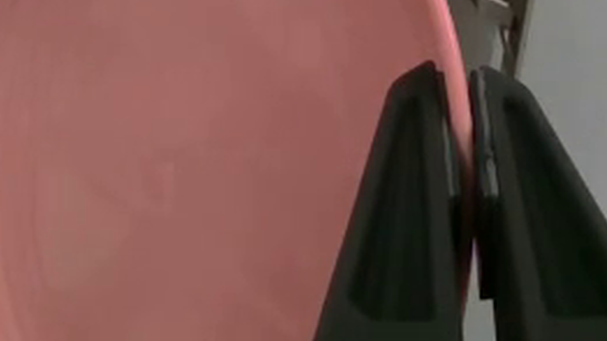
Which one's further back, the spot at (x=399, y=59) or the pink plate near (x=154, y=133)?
the pink plate near (x=154, y=133)

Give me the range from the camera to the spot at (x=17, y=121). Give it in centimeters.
19.5cm

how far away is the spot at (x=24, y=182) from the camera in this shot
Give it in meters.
0.197m

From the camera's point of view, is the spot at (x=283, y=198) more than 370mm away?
no

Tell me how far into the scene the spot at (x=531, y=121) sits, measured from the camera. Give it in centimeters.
10.6cm

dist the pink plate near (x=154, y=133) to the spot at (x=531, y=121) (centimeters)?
9.9cm

